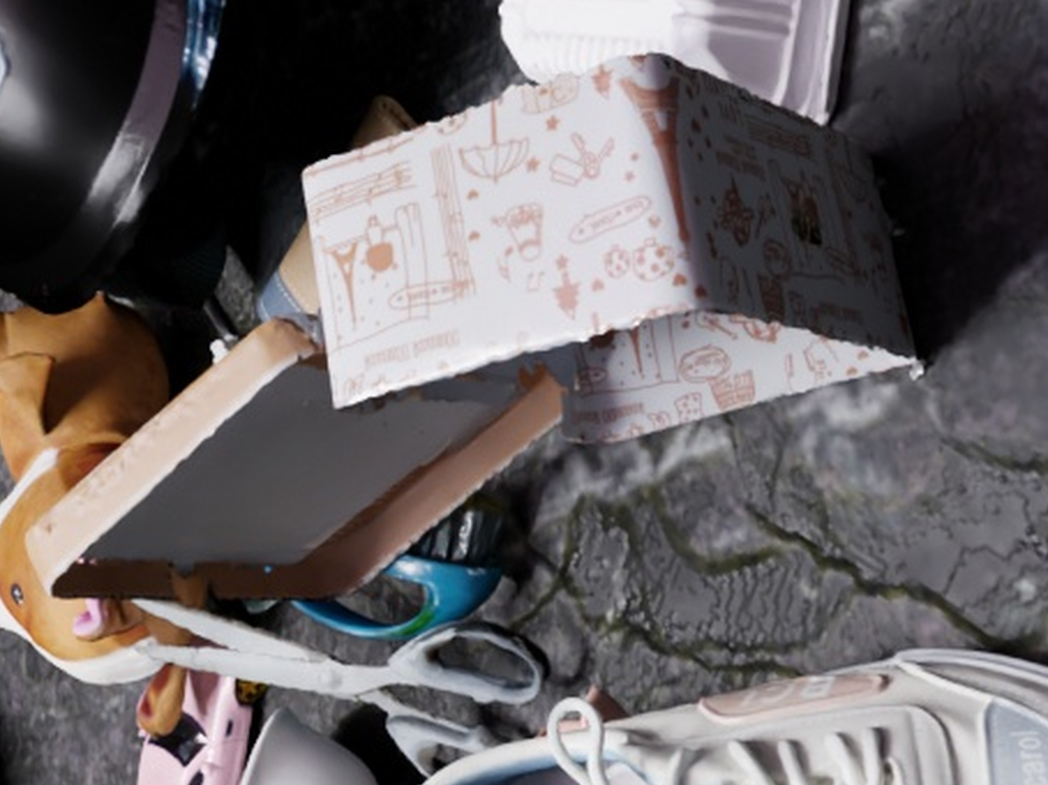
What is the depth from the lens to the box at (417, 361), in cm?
69.7
